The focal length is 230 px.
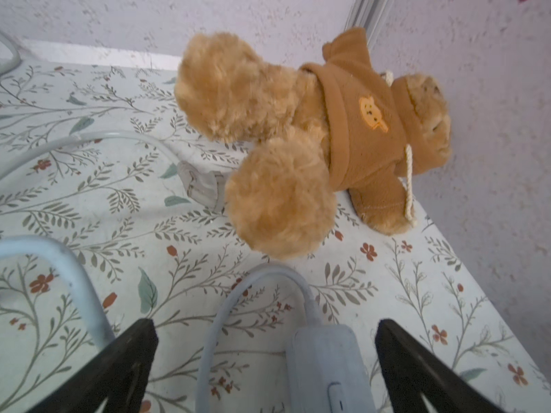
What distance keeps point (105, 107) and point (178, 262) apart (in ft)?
0.717

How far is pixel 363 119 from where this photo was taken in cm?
21.6

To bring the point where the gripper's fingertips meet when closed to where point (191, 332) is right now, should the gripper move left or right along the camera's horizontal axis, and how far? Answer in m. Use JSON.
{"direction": "left", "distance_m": 0.056}

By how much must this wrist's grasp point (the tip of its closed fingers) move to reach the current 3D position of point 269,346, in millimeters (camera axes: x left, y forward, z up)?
(1, 71, -45)

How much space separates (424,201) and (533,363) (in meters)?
0.179

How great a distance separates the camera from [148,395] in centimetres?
13.8

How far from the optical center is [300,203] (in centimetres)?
11.4

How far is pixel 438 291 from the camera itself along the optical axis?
0.730 ft

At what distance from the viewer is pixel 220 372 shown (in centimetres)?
15.2

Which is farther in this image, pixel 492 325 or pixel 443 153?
pixel 443 153

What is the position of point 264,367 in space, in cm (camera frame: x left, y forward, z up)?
(0.8, 15.9, -10.3)

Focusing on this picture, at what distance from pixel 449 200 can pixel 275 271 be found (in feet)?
0.809

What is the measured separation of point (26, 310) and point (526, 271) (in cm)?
42.4

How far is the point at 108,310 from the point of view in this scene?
156mm

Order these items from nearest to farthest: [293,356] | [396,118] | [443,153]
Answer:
1. [293,356]
2. [396,118]
3. [443,153]

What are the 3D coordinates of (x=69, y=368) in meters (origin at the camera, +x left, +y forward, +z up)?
(0.125, 0.136, -0.091)

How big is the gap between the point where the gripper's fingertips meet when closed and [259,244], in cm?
4.3

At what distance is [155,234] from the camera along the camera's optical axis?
0.637ft

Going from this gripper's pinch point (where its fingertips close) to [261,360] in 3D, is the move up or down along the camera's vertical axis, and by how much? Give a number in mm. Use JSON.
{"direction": "down", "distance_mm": 50}

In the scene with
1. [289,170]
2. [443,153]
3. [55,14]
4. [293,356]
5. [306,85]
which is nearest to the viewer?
[289,170]

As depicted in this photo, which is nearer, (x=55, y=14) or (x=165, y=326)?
(x=165, y=326)

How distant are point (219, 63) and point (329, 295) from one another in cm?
18.1

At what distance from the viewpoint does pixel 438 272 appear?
0.235 m

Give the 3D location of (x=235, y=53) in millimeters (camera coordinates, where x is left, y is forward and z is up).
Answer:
(25, 141, 89)

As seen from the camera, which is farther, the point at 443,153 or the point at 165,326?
the point at 443,153

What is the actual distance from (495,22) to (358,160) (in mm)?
200

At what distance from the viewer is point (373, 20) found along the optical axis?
372 mm
